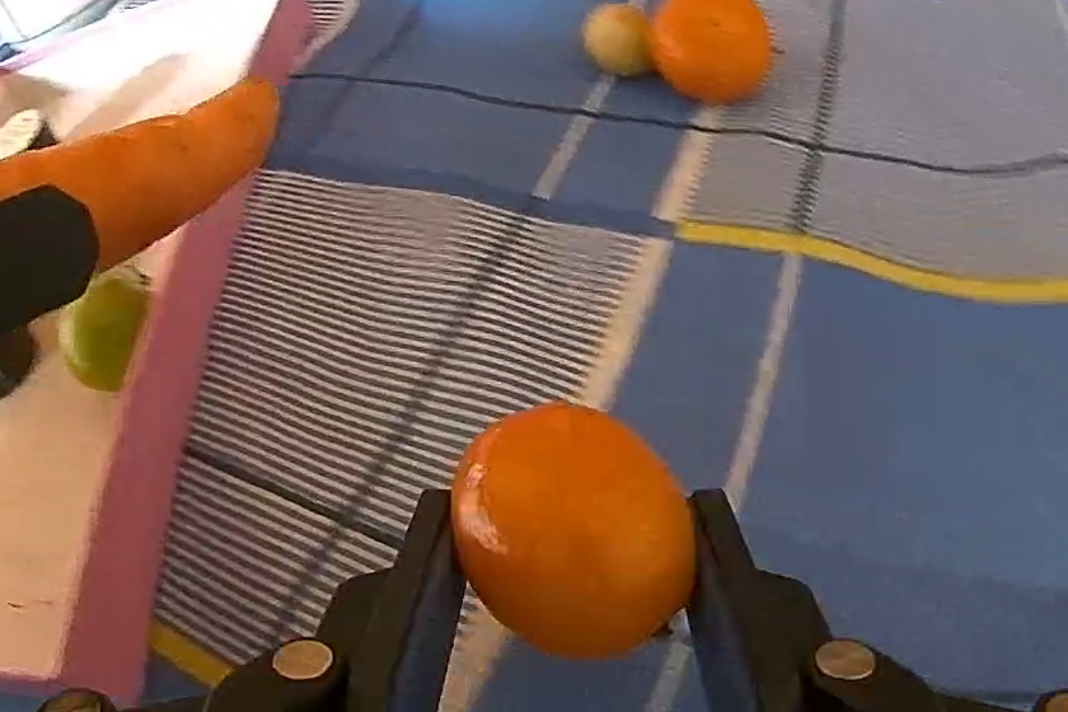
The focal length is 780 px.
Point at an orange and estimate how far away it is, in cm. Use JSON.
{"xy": [570, 518], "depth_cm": 10.0}
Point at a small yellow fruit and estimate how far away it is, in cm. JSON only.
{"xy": [619, 31], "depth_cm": 25.5}
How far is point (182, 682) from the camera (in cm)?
14.7
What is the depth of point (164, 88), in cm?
30.9
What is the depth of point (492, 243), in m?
0.223
